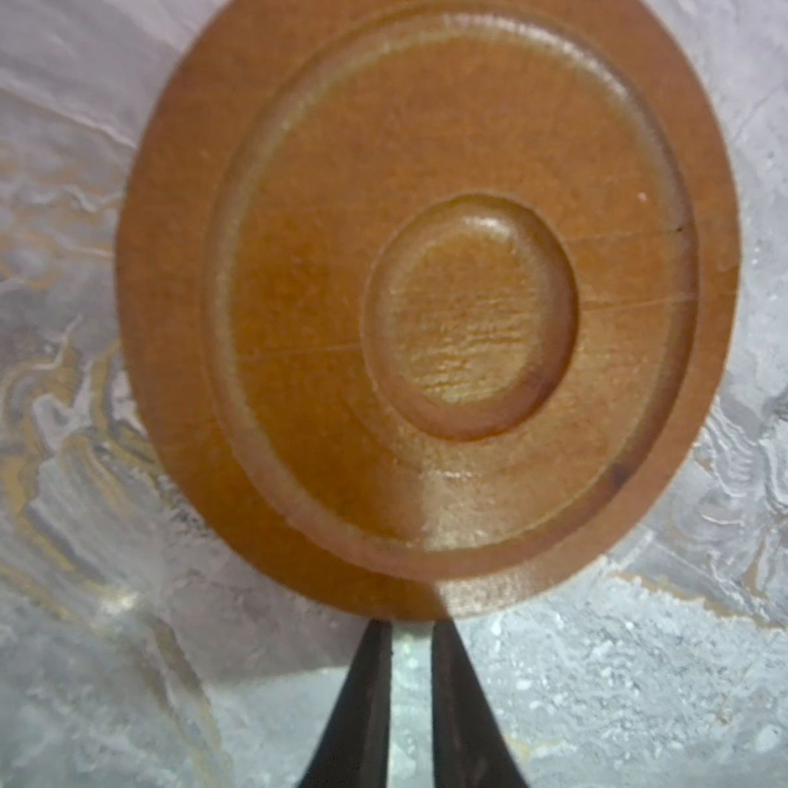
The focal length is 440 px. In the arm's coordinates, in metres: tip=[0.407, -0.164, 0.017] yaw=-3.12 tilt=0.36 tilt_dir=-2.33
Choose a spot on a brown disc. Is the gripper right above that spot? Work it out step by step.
Brown disc: at (423, 300)
Where the gripper would land: (404, 626)
Offset right in the image: about 0.001 m
Offset up in the image: about 0.067 m
Image right, in the arm's axes = (cos(yaw), sin(yaw)) = (cos(-3.12), sin(-3.12)) = (-1.000, -0.022)
Image up, in the arm's axes = (-sin(yaw), cos(yaw)) = (0.022, -1.000)
Move = offset right * image right + offset up * image up = 0.001 * (-1.000, -0.022) + 0.067 * (0.022, -1.000) = (0.000, -0.067) m
Goal = tip + move = (0.407, -0.164) + (0.000, -0.067) = (0.407, -0.231) m
Distance to move = sqrt(0.000^2 + (-0.067)^2) = 0.067 m
Lined up (within 0.02 m)? 0.067 >= 0.02, so no
